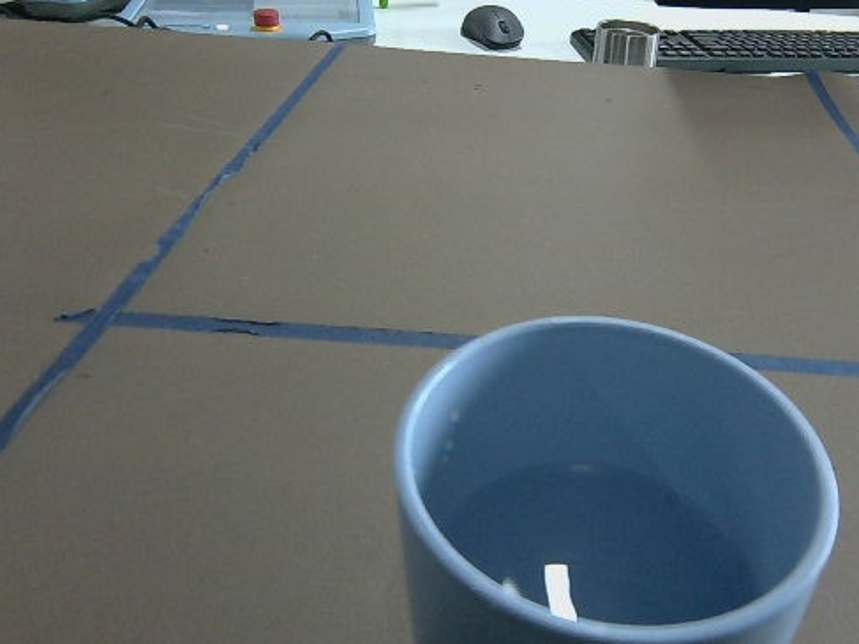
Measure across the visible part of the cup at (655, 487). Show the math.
True size ≈ 7.6 cm
Opposite edges: (397, 487), (835, 487)
Apparent size = 835 - 397 = 438 px
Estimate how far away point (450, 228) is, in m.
0.429
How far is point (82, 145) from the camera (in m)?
0.484
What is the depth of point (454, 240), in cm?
41.9
